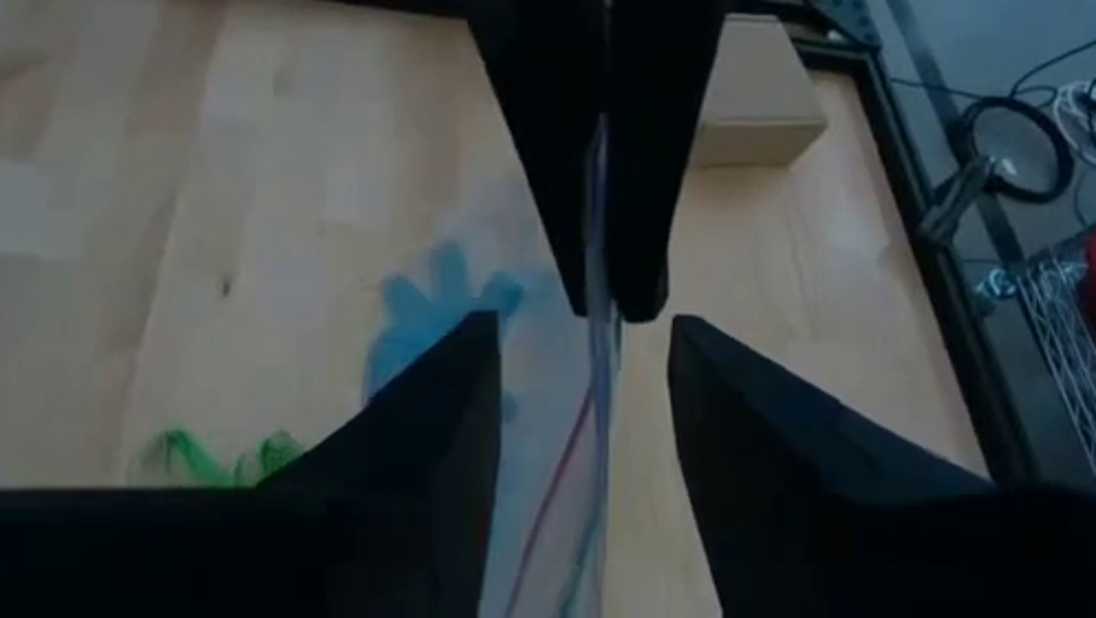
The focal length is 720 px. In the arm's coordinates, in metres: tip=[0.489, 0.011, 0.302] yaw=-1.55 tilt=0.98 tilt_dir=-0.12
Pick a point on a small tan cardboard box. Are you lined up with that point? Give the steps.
Small tan cardboard box: at (759, 120)
Spot straight below the gripper: (409, 599)
Error right in the picture ~ 0.217 m
Error up in the picture ~ 0.299 m
Picture right, in the arm's axes = (cos(yaw), sin(yaw)) = (cos(-1.55), sin(-1.55)) = (0.021, -1.000)
Picture up, in the arm's axes = (-sin(yaw), cos(yaw)) = (1.000, 0.021)
Move = error right * picture right + error up * picture up = 0.217 * (0.021, -1.000) + 0.299 * (1.000, 0.021) = (0.304, -0.211) m
Goal = tip + move = (0.489, 0.011) + (0.304, -0.211) = (0.793, -0.200) m
Distance to move = sqrt(0.304**2 + (-0.211)**2) = 0.370 m
Lined up (within 0.02 m)? 0.370 >= 0.02, so no
